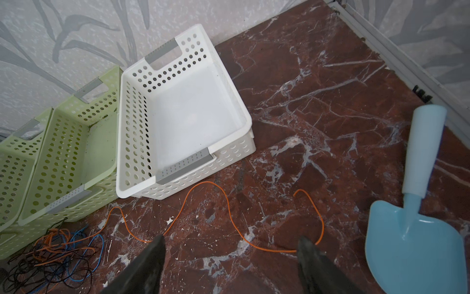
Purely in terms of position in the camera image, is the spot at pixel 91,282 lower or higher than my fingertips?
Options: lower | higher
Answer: lower
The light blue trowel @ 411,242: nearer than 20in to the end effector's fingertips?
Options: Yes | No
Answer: Yes
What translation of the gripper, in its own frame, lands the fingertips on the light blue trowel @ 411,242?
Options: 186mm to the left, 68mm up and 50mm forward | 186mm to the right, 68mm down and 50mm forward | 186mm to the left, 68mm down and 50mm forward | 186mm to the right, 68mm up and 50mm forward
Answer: 186mm to the right, 68mm down and 50mm forward
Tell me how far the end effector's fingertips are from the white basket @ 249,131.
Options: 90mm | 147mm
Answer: 147mm
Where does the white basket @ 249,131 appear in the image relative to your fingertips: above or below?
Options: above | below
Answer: above
